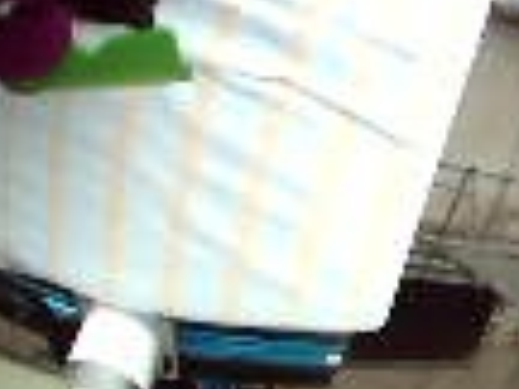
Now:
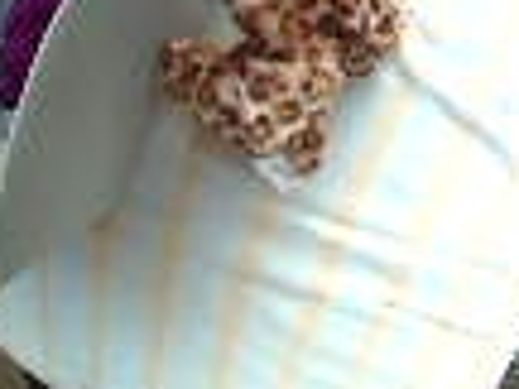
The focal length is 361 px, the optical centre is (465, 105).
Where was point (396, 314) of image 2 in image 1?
[295, 97]
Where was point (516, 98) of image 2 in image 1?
out of view
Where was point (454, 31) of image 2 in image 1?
out of view
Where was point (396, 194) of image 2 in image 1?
out of view
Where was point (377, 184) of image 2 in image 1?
out of view
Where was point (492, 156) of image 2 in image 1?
out of view
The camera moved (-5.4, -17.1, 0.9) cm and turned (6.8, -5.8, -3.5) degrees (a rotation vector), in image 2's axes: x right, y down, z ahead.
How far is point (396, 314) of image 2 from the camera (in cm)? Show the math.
In image 1: (295, 97)
Lens distortion: too large to triangulate
Depth by eye ≈ 30.3 cm
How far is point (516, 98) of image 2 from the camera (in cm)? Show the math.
In image 1: out of view, so can't triangulate
Depth by eye ≈ 33.0 cm
